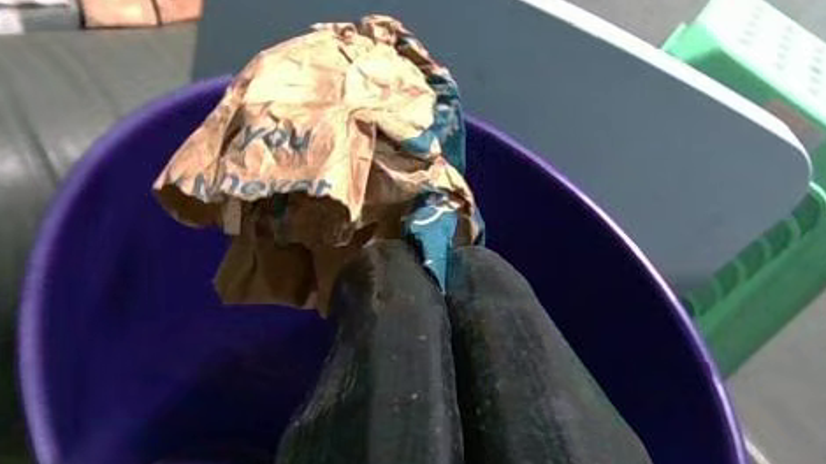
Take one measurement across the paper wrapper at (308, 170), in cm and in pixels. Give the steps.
True size ≈ 5.7 cm
Endpoints: (167, 209), (462, 129)
Size in pixels = sqrt((462 - 167)^2 + (209 - 129)^2) = 306 px
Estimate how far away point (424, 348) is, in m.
0.069
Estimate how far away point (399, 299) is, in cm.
7.8
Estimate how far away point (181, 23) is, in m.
0.617
